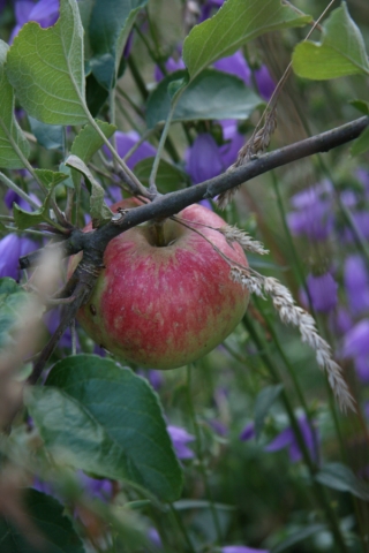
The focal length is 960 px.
Depth-wise, the dried seed head seen at <302, 326> or the point at <220, 274>: which comes first? -> the dried seed head seen at <302, 326>
For this image, determine the depth of the apple seen at <164, 292>. [millimetres] -> 390 millimetres
is the camera less than 200 millimetres away from the point at <37, 392>
Reply YES or NO. -> NO
What distance separates the green leaf seen at <106, 424> from the camera? [millimetres] -> 361 millimetres
